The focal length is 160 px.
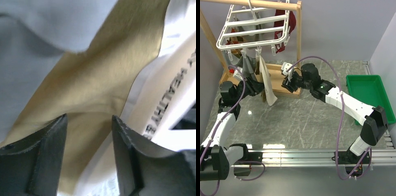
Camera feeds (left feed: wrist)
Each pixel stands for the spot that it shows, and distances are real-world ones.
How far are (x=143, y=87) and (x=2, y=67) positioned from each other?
0.368ft

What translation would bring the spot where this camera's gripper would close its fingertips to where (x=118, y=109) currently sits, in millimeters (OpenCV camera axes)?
(28, -8, 5)

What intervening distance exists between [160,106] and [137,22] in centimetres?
6.8

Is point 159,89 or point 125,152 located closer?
point 125,152

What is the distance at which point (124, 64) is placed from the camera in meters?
0.128

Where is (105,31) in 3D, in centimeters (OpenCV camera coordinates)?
(0.5, -5.0, 12.1)

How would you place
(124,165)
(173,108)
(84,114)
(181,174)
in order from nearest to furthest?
(181,174)
(124,165)
(173,108)
(84,114)

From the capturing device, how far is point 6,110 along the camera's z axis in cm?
12.0

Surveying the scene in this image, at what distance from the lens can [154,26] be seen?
0.402 feet

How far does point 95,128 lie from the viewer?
15.9 centimetres

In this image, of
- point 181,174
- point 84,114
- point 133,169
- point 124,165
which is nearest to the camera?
point 181,174

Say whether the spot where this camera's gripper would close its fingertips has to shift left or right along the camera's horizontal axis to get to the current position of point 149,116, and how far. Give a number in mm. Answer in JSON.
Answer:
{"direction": "right", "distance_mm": 51}

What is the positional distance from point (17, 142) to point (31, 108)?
51 millimetres

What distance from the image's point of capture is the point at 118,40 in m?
0.123

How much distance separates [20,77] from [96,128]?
84mm

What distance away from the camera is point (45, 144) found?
8.5 centimetres

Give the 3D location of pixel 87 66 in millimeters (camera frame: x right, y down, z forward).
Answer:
(-9, -25, 126)

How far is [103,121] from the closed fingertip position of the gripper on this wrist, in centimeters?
1.8

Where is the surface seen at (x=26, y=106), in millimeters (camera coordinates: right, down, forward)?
(-59, 7, 131)

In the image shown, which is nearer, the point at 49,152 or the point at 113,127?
the point at 49,152

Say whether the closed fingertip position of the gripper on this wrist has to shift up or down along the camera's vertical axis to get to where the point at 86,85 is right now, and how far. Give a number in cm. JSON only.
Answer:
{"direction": "up", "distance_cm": 2.8}

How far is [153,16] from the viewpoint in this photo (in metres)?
0.121

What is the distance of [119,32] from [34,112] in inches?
3.67

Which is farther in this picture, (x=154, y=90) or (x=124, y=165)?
(x=154, y=90)

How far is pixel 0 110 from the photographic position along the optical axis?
11.8 cm

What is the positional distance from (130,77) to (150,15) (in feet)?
0.160

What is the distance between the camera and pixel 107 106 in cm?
15.1
